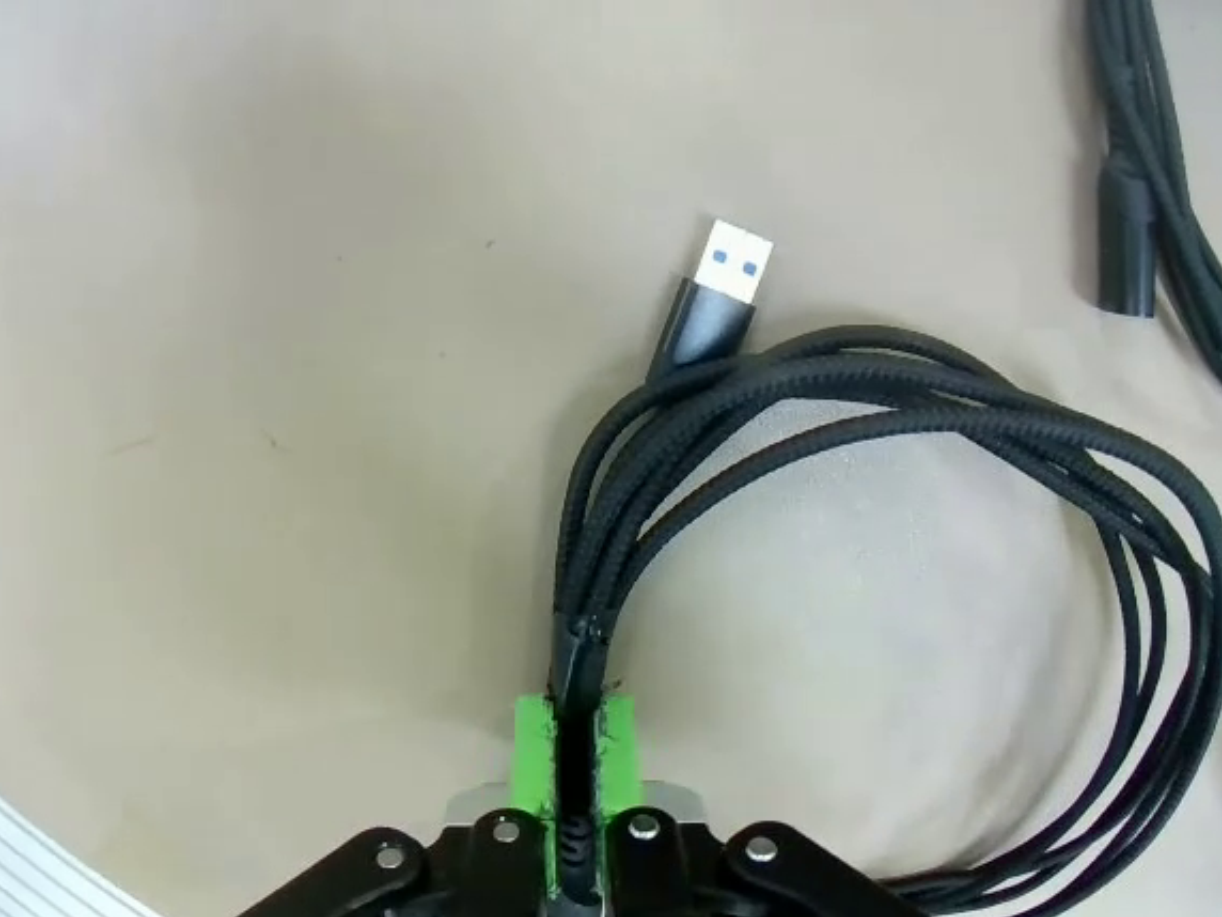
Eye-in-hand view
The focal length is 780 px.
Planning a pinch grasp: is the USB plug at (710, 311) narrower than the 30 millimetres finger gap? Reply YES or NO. YES.
